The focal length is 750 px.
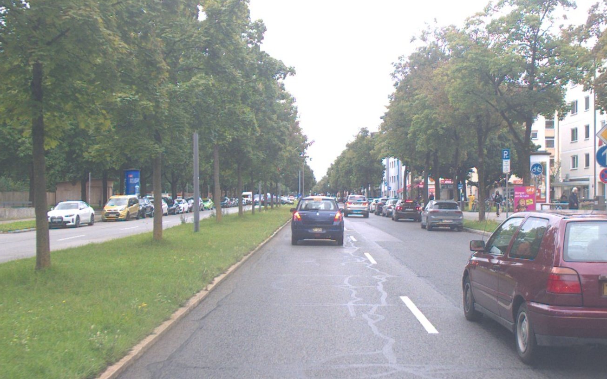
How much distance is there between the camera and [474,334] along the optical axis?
27.2 ft

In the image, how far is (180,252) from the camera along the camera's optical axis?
17468 millimetres

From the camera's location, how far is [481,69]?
29498 millimetres

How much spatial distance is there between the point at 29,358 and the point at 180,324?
2.95 meters

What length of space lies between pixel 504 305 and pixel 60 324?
15.0 feet

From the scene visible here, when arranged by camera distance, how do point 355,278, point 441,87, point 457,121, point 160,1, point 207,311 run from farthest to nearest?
point 457,121 > point 441,87 > point 355,278 > point 160,1 > point 207,311

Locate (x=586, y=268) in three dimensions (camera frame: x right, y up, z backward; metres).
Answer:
(2.24, -0.60, -5.86)

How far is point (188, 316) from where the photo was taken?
9470 mm

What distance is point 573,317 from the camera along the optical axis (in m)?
5.86

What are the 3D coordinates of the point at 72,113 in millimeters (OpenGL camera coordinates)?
(-3499, 1092, -11545)

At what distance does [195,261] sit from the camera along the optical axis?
14.5 metres

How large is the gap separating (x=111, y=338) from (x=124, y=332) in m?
0.57

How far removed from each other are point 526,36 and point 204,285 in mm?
23433

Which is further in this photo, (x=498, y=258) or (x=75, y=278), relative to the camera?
(x=75, y=278)

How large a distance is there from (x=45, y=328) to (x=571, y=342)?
15.8ft

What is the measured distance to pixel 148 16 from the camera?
10.7 metres

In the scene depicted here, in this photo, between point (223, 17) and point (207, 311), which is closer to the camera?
point (207, 311)

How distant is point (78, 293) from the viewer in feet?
33.7

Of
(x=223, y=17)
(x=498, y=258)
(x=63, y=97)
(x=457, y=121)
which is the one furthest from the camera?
(x=457, y=121)

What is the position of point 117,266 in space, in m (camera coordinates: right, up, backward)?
(-3.39, -1.35, -13.81)

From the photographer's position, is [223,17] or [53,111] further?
[223,17]

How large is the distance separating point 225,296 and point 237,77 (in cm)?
877

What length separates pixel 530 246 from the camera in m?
7.22
